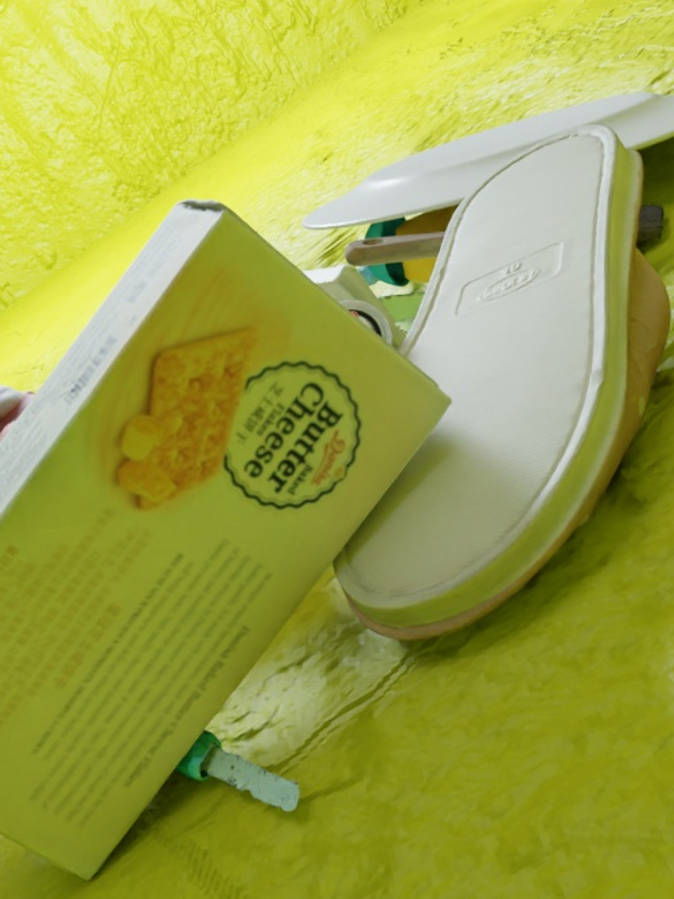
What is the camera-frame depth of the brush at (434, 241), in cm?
59.0
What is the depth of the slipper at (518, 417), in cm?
47.0
